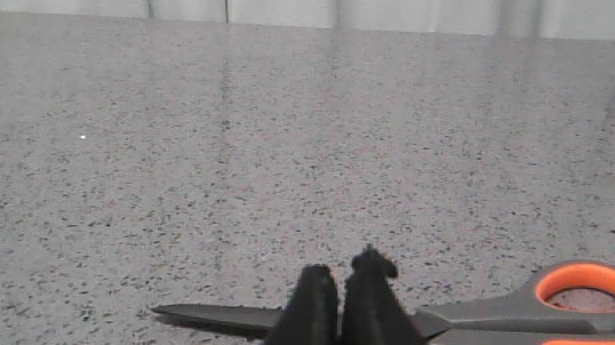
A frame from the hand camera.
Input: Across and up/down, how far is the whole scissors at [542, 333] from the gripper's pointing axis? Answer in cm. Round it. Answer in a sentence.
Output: In the gripper's frame, pointing the fingers straight at the whole scissors at [542, 333] calls for a shift of 7 centimeters to the right and 8 centimeters down.
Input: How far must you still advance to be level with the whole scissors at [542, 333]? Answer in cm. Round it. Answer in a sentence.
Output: The approach-axis offset between the TCP and the whole scissors at [542, 333] is 9 centimeters.
